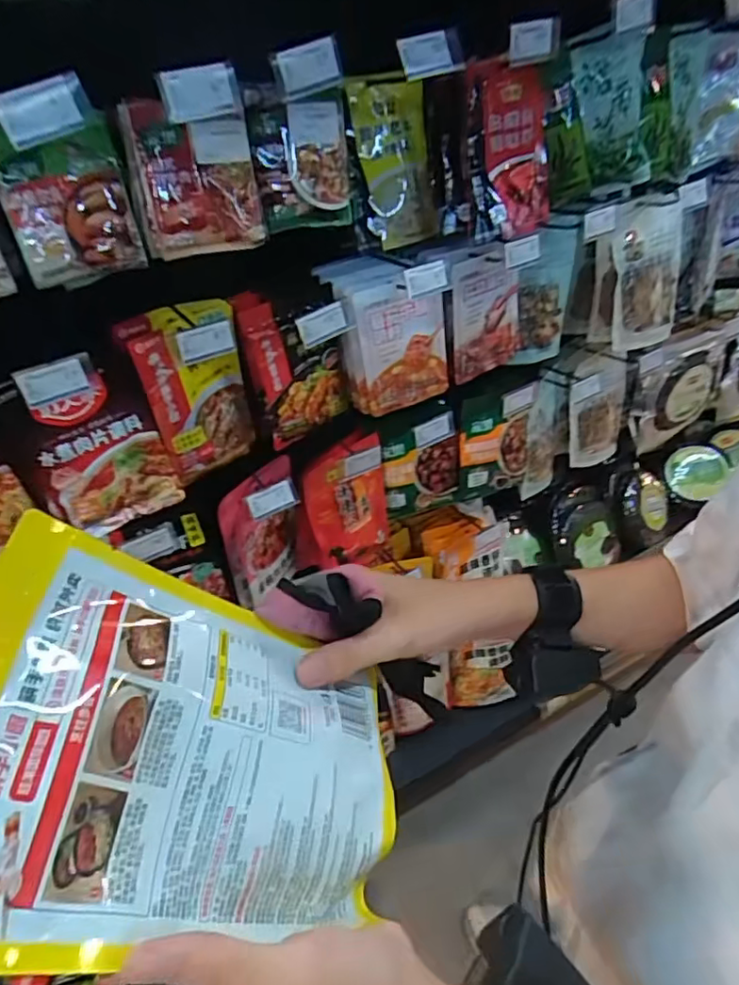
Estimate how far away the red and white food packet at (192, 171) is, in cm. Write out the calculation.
Opposite edges: (146, 99), (178, 260)
Physical size ≈ 18.9 cm
Size in pixels = √((178 - 146)² + (260 - 99)²) = 164 px
Focal length ≈ 590 px
Depth = focal length × physical size / size in pixels = 590 × 18.9 / 164 = 68.0 cm
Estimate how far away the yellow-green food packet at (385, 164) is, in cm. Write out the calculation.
Opposite edges: (381, 77), (400, 248)
Physical size ≈ 24.3 cm
Size in pixels = √((400 - 381)² + (248 - 77)²) = 172 px
Depth = focal length × physical size / size in pixels = 590 × 24.3 / 172 = 83.4 cm
